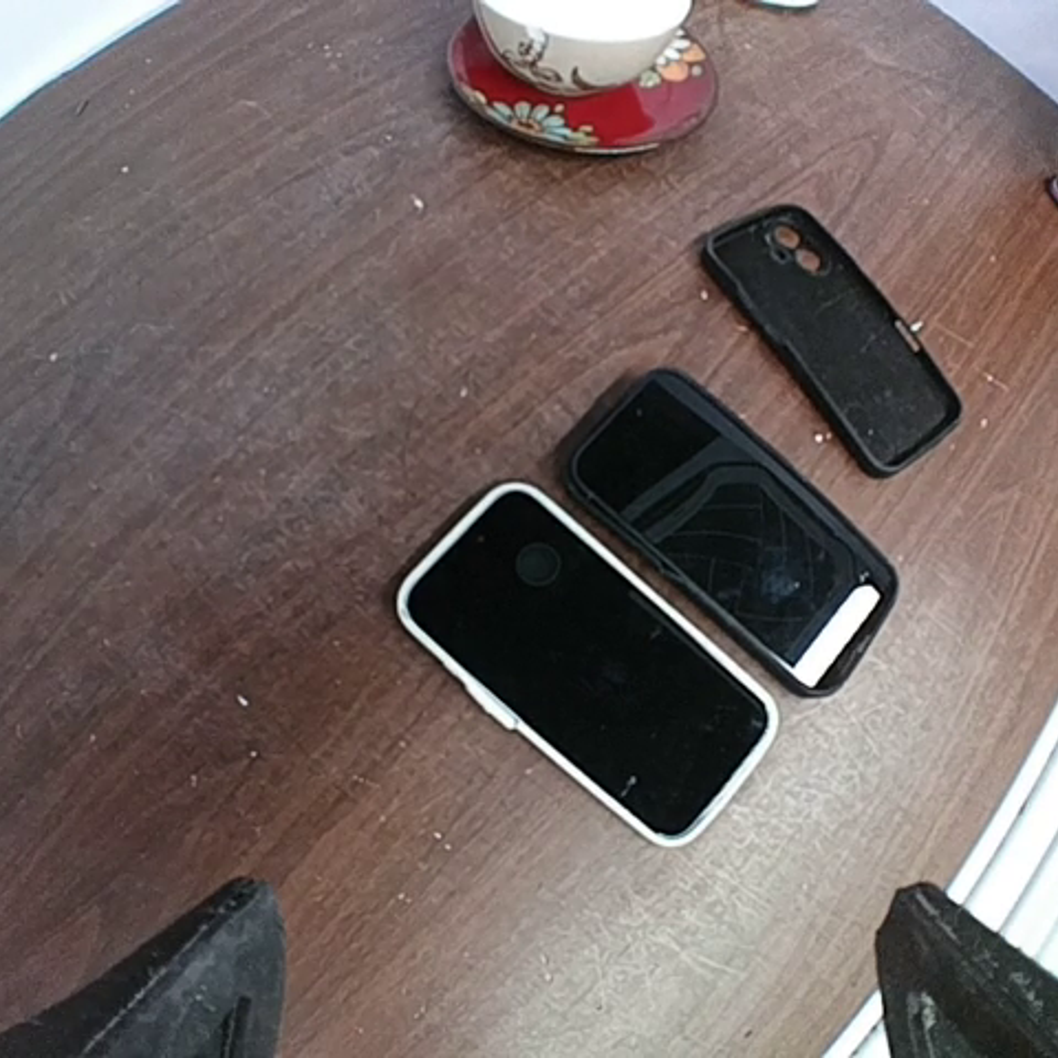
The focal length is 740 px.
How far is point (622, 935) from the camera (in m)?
0.270
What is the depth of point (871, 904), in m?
0.284
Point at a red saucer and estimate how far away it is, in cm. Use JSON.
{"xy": [631, 120], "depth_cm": 36.8}
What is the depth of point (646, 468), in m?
0.307
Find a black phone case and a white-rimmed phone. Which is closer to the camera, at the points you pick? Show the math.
Black phone case: pixel (827, 320), depth ~ 35.3 cm
White-rimmed phone: pixel (563, 644), depth ~ 28.6 cm
Comparison: 28.6 < 35.3
Closer: white-rimmed phone
